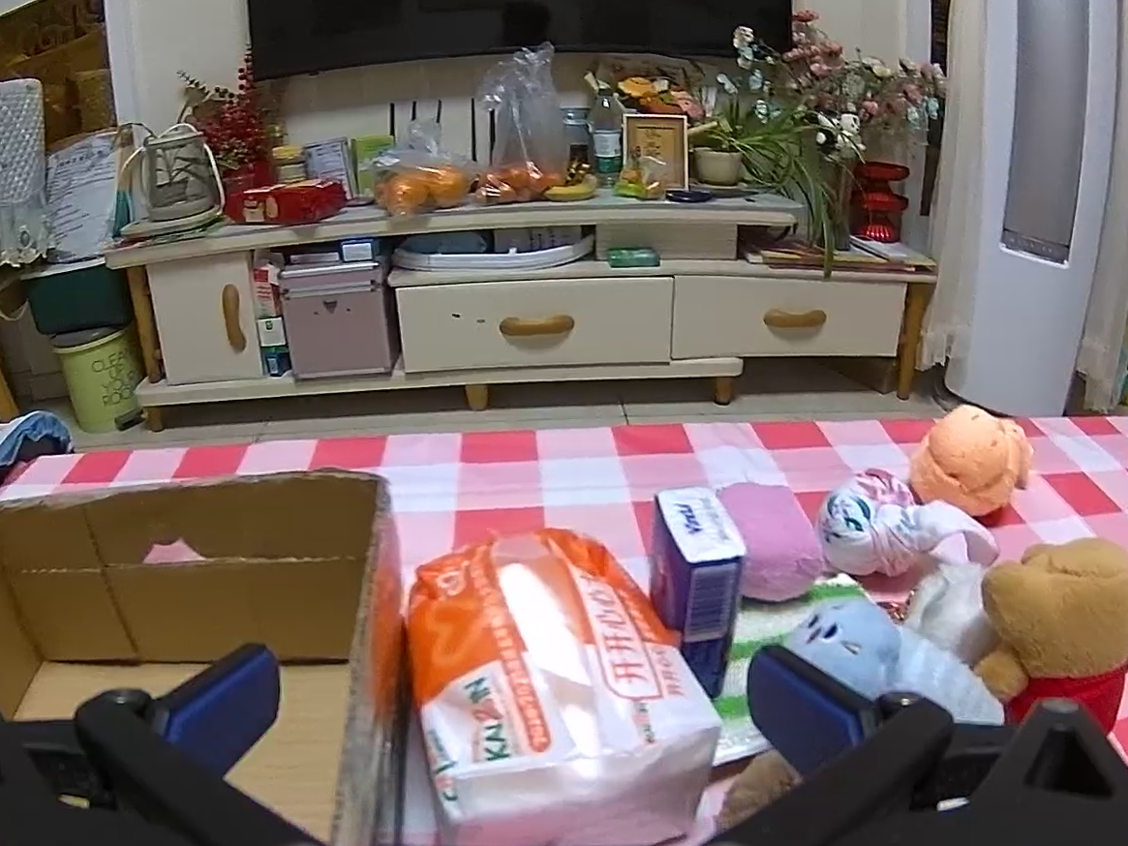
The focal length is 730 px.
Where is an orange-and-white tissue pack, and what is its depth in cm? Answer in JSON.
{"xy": [550, 695], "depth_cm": 21.7}
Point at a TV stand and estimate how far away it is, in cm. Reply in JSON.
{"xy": [521, 288], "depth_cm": 132.2}
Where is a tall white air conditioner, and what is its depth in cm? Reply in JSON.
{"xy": [1034, 95], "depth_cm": 101.0}
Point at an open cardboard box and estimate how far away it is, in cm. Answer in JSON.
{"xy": [162, 569], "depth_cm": 28.9}
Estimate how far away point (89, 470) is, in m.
0.49
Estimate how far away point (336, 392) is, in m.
1.42
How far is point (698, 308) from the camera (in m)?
1.35
